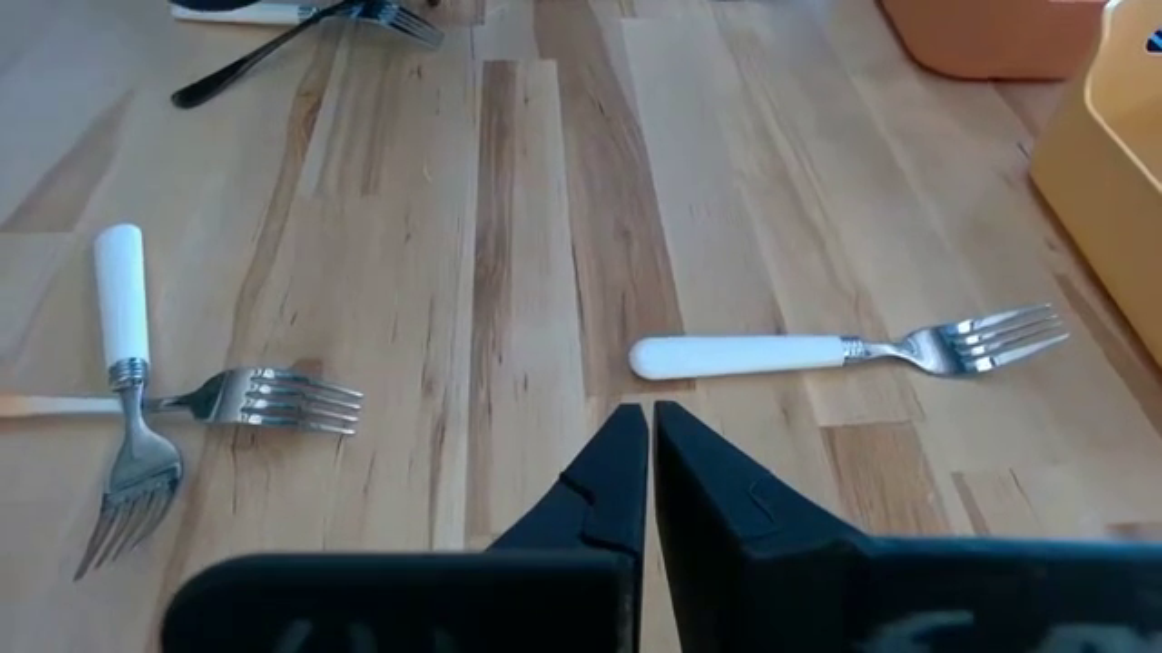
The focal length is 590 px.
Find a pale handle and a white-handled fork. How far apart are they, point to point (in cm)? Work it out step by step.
Pale handle: pixel (679, 356), depth ≈ 22.9 cm
White-handled fork: pixel (974, 345), depth ≈ 24.2 cm
Offset across the image ≈ 12.4 cm
Depth offset = 24.2 - 22.9 = 1.3 cm
Distance = sqrt(offset across the image^2 + depth offset^2) = sqrt(12.4^2 + 1.3^2) = 12.5 cm
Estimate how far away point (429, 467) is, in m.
0.21
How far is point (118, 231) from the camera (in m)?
0.26
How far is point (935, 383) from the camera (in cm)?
23.7
